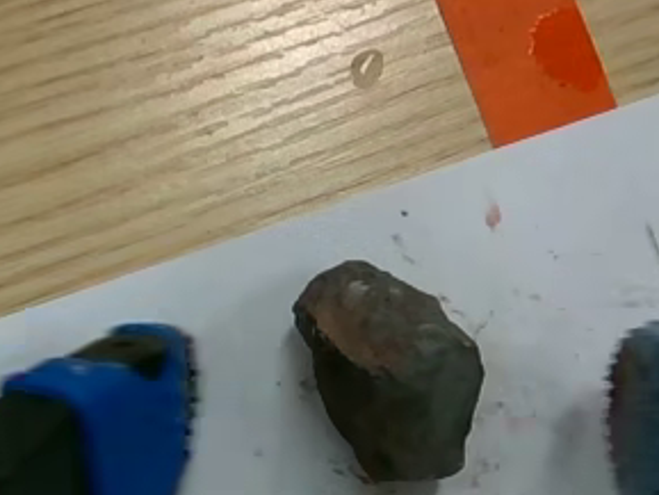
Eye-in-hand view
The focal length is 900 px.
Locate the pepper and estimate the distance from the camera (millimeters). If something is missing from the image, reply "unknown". unknown
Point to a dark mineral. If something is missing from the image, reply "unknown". 391,370
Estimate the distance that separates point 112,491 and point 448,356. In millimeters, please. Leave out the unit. 43
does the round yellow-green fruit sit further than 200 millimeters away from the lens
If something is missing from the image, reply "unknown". unknown
